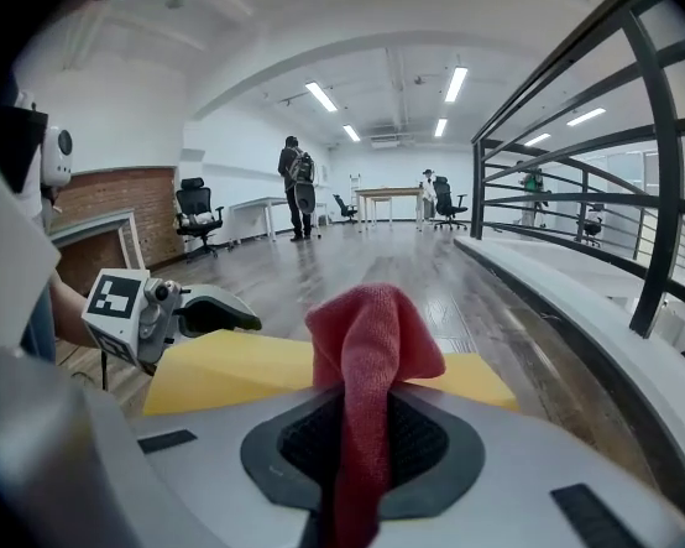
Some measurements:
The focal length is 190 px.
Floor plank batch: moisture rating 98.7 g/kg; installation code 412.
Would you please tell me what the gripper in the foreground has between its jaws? A red cloth
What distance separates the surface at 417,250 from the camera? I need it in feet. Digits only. 4.9
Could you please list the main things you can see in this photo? Cloth, grippers, yellow surface, chairs, tables, people, railing
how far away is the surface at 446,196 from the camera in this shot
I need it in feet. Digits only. 10.7
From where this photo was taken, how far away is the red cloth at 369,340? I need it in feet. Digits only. 0.3
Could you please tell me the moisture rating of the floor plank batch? The moisture rating of the floor plank batch is 98.7 g/kg.
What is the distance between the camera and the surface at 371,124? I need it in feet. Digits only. 14.9
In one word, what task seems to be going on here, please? Folding
